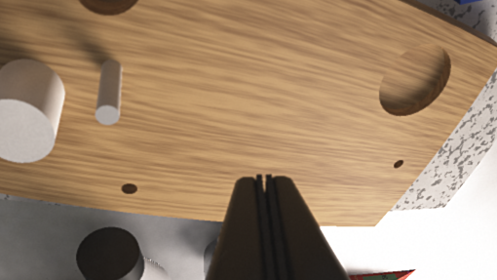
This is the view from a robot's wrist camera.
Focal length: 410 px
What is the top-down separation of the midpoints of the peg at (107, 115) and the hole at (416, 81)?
around 11.9 cm
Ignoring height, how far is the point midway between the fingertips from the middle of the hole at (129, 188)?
around 6.3 cm
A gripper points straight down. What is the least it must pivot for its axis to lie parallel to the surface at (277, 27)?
around 90°
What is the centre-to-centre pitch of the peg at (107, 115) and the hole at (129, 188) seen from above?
around 5.9 cm
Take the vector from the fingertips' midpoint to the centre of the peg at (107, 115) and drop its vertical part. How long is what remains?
around 4.1 cm
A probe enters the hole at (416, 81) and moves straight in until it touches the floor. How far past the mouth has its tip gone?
around 0.5 cm
